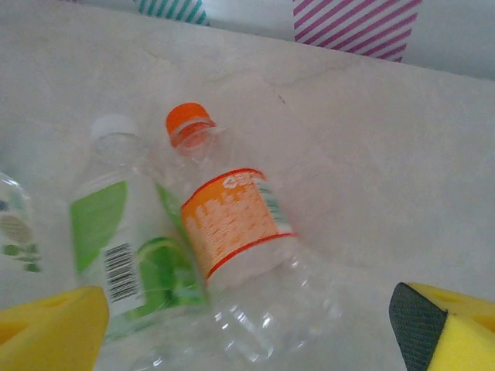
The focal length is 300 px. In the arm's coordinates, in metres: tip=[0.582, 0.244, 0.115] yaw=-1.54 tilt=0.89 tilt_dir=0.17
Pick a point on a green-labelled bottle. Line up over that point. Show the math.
Green-labelled bottle: at (117, 256)
Going straight down, the gripper lands at: (275, 311)
Offset right in the picture ~ -0.071 m
Offset up in the picture ~ 0.023 m
Picture right, in the arm's axes = (cos(yaw), sin(yaw)) = (cos(-1.54), sin(-1.54)) = (0.031, -1.000)
Picture up, in the arm's axes = (-sin(yaw), cos(yaw)) = (1.000, 0.031)
Move = offset right * picture right + offset up * picture up = -0.071 * (0.031, -1.000) + 0.023 * (1.000, 0.031) = (0.021, 0.072) m
New position = tip + move = (0.582, 0.244) + (0.021, 0.072) = (0.603, 0.316) m
Length of the move = sqrt(0.021**2 + 0.072**2) = 0.075 m
Lined up already (within 0.02 m)? 0.075 >= 0.02, so no
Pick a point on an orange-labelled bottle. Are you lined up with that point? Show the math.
Orange-labelled bottle: at (236, 224)
Going straight down, the gripper lands at: (275, 311)
Offset right in the picture ~ -0.011 m
Offset up in the picture ~ 0.035 m
Picture right, in the arm's axes = (cos(yaw), sin(yaw)) = (cos(-1.54), sin(-1.54)) = (0.031, -1.000)
Picture up, in the arm's axes = (-sin(yaw), cos(yaw)) = (1.000, 0.031)
Move = offset right * picture right + offset up * picture up = -0.011 * (0.031, -1.000) + 0.035 * (1.000, 0.031) = (0.035, 0.012) m
New position = tip + move = (0.582, 0.244) + (0.035, 0.012) = (0.617, 0.256) m
Length of the move = sqrt(0.035**2 + 0.012**2) = 0.037 m
Lined up (within 0.02 m)? 0.037 >= 0.02, so no
